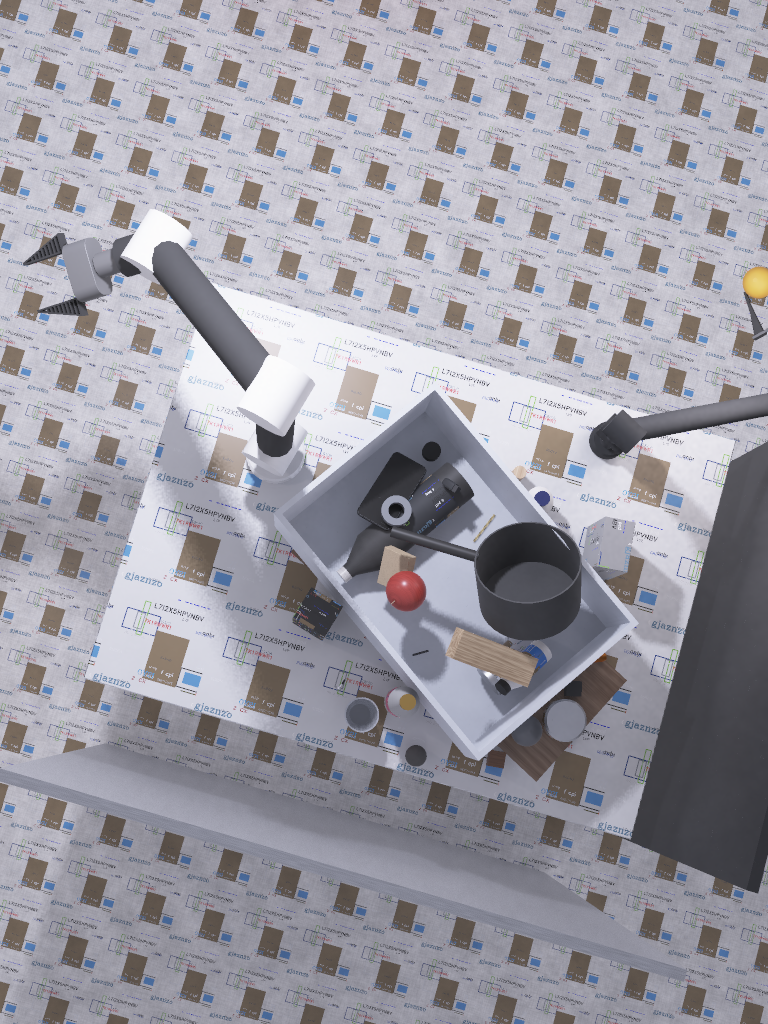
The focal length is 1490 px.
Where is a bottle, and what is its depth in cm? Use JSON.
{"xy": [402, 702], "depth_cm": 277.0}
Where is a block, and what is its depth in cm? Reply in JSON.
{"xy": [491, 657], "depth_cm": 280.7}
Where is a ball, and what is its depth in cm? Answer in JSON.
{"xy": [415, 755], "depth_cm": 294.6}
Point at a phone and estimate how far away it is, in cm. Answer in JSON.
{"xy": [390, 484], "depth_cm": 297.5}
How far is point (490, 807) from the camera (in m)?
3.817
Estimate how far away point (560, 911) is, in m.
2.812
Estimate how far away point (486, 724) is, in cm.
300.2
